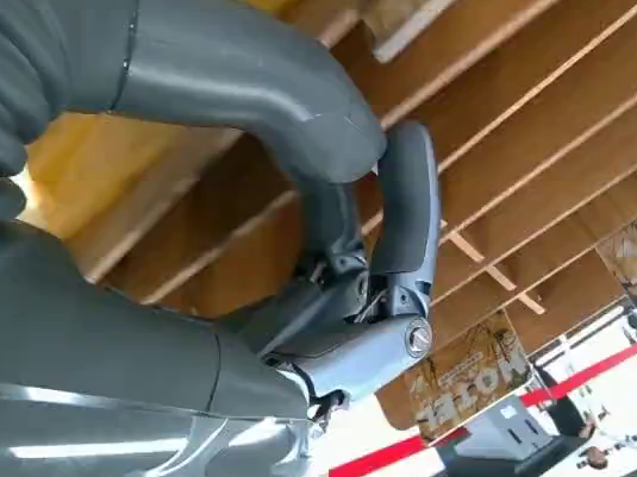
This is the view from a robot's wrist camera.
(1) How wide should I open the fingers to get around the printed card in centimeters? Tell me briefly.
Solution: Probably around 3.3cm.
(2) What's the span of the printed card along its longest direction in centimeters? Tell me briefly.
Solution: Estimated 5.6cm.
